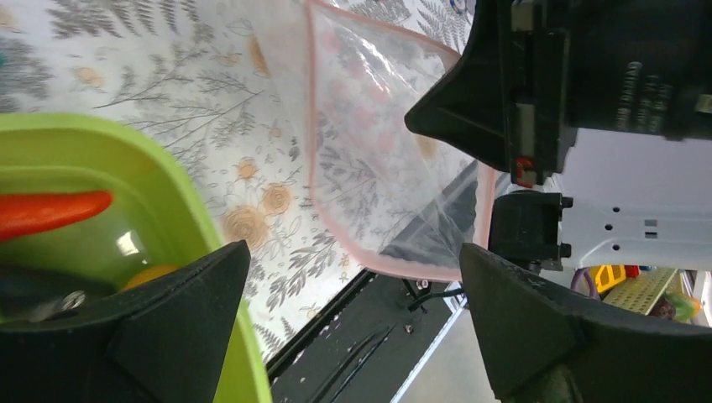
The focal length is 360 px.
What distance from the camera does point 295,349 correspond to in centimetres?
33.6

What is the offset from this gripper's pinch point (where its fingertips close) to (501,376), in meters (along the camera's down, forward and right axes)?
(0.032, -0.042, 0.045)

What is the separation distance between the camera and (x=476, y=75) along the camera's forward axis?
176 millimetres

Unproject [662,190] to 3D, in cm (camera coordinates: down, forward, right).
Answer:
(-2.4, 56.5, 48.2)

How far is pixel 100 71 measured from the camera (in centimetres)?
26.8

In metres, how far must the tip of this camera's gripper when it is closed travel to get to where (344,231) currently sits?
0.230

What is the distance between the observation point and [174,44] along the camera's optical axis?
300mm

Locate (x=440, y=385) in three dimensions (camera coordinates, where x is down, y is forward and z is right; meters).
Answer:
(0.220, 0.437, 0.101)

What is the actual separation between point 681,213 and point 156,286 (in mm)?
383

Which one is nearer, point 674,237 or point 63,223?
point 63,223

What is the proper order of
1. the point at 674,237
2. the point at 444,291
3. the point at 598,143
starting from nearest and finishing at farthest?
the point at 674,237 < the point at 444,291 < the point at 598,143

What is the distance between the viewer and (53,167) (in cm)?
22.8

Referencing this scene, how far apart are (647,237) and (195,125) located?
1.295ft

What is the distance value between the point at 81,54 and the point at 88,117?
10.8cm

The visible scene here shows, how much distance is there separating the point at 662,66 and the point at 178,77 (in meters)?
0.315

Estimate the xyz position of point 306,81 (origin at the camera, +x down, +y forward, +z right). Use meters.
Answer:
(-0.129, 0.373, -0.053)

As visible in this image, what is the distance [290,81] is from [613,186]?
1.869 ft

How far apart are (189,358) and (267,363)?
9.63 inches

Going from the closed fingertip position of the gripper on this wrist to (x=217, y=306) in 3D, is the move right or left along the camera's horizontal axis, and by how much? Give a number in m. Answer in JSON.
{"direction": "left", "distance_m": 0.044}

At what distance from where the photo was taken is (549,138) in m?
0.152

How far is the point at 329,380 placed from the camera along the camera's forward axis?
1.153 ft

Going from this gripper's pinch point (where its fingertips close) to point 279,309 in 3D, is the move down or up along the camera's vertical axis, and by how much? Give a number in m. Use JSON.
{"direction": "down", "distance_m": 0.077}

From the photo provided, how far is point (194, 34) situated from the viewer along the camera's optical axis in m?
0.311

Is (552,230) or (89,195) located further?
(552,230)

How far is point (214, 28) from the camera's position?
322 millimetres

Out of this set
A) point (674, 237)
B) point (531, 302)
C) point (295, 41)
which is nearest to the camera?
point (531, 302)
